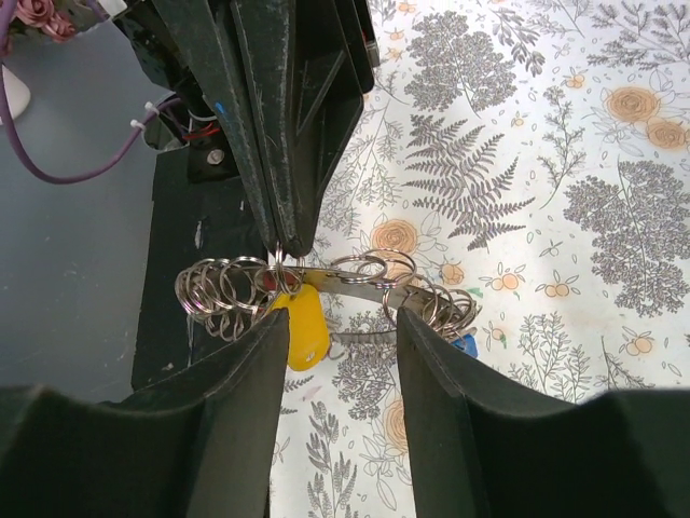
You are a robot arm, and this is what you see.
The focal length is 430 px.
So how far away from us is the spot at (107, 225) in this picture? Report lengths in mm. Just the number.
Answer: 449
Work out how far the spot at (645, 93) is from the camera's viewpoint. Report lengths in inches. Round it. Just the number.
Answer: 14
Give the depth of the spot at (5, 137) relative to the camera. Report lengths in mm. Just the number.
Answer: 562
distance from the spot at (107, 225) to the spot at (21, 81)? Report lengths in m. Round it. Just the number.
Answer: 0.32
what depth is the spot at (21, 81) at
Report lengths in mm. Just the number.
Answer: 583
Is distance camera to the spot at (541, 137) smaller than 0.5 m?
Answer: yes
